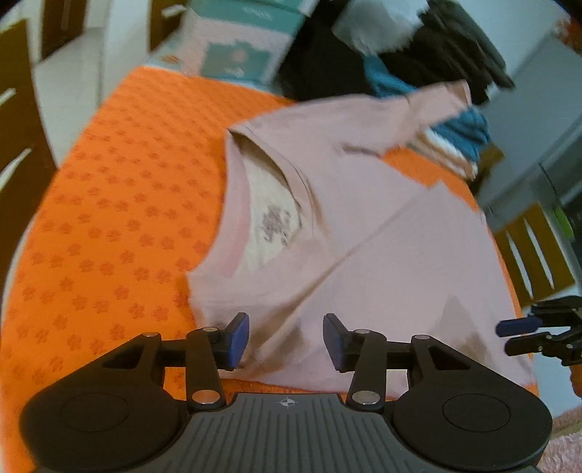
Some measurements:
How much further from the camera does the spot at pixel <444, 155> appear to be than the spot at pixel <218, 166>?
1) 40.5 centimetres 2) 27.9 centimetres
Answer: 2) 27.9 centimetres
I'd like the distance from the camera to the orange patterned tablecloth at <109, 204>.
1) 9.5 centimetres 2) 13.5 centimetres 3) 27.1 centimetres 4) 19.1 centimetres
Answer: 4) 19.1 centimetres
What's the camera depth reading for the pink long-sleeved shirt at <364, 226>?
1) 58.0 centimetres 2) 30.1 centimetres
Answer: 2) 30.1 centimetres
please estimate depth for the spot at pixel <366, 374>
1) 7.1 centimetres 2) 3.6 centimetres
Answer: 1) 7.1 centimetres
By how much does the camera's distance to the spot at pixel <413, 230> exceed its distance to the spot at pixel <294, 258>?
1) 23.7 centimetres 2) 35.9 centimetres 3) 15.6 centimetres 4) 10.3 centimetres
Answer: 4) 10.3 centimetres
